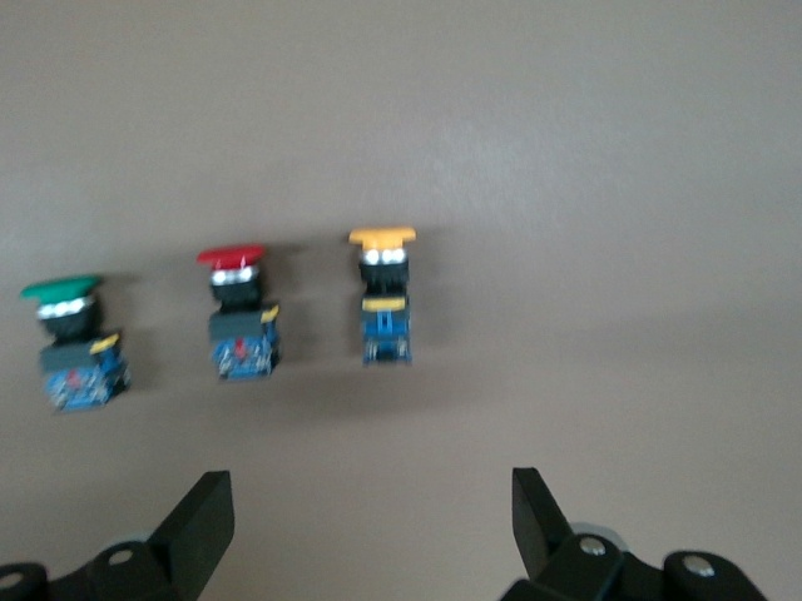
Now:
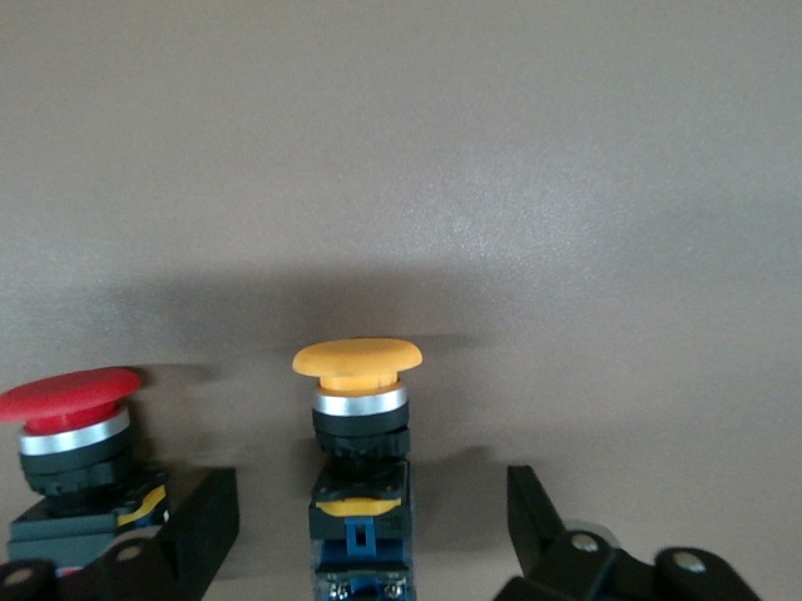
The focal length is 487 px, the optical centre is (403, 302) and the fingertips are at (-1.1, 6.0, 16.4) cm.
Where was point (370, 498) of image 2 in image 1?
[389, 299]
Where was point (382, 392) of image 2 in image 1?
[395, 248]
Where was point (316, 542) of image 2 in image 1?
[363, 323]
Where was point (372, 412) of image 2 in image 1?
[389, 262]
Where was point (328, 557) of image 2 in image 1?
[369, 331]
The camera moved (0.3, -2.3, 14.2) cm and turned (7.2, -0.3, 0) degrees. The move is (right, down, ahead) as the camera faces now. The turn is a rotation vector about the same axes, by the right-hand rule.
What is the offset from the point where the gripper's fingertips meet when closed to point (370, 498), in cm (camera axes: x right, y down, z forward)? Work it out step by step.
Match in image 1: (389, 299)
Lens distortion: small
Corrected for the turn = (389, 299) rotated by (-7.2, 0.3, 0) degrees = (391, 360)
Disparity in y = 360 - 498 = -138 px
Pixels from centre = 360 - 302 = 58 px
Depth = (focal length * move down - pixels from centre * move ahead) / disparity = (487 * (-2.3) - 58 * 14.2) / (-138) = (-1120.1 - 823.6) / (-138) = -1943.7 / (-138) = 14.1 cm
Right of the camera = (x - centre x) * depth / focal length = (370 - 403) * 14.1 / 487 = -1.0 cm
Down from the camera = (y - centre y) * depth / focal length = (498 - 302) * 14.1 / 487 = 5.7 cm
From the fingertips = (right, down, depth) - fingertips = (-1.0, 5.7, 14.1) - (-1.1, 6.0, 16.4) = (0.1, -0.3, -2.3) cm
Between the fingers? yes
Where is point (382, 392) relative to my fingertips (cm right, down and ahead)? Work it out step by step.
Match in image 1: (395, 248)
Lens distortion: small
Corrected for the turn = (395, 248) rotated by (-7.2, 0.3, 0) degrees = (398, 309)
Disparity in y = 309 - 392 = -83 px
Pixels from centre = 309 - 302 = 7 px
Depth = (focal length * move down - pixels from centre * move ahead) / disparity = (487 * (-2.3) - 7 * 14.2) / (-83) = (-1120.1 - 99.4) / (-83) = -1219.5 / (-83) = 14.7 cm
Right of the camera = (x - centre x) * depth / focal length = (382 - 403) * 14.7 / 487 = -0.6 cm
Down from the camera = (y - centre y) * depth / focal length = (392 - 302) * 14.7 / 487 = 2.7 cm
From the fingertips = (right, down, depth) - fingertips = (-0.6, 2.7, 14.7) - (-1.1, 6.0, 16.4) = (0.5, -3.3, -1.7) cm
Between the fingers? no
